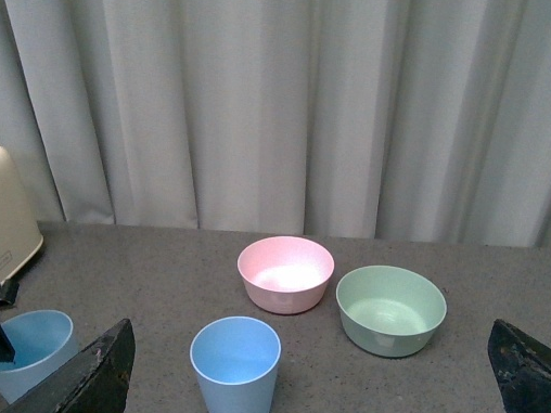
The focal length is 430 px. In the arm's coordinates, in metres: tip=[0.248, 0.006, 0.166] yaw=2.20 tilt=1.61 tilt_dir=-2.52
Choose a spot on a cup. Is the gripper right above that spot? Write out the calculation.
Cup: at (236, 350)
Spot straight below the gripper: below the image
Offset right in the image ≈ -0.044 m
Offset up in the image ≈ 0.232 m
Image right, in the arm's axes = (cos(yaw), sin(yaw)) = (cos(2.20), sin(2.20)) = (-0.589, 0.808)
Image up, in the arm's axes = (-sin(yaw), cos(yaw)) = (-0.808, -0.589)
Move = offset right × image right + offset up × image up = -0.044 × (-0.589, 0.808) + 0.232 × (-0.808, -0.589) = (-0.162, -0.172) m
New position = tip + move = (0.248, 0.006) + (-0.162, -0.172) = (0.086, -0.166) m
Length of the move = √((-0.162)² + (-0.172)²) = 0.236 m
Lined up (within 0.02 m)? 0.236 ≥ 0.02, so no
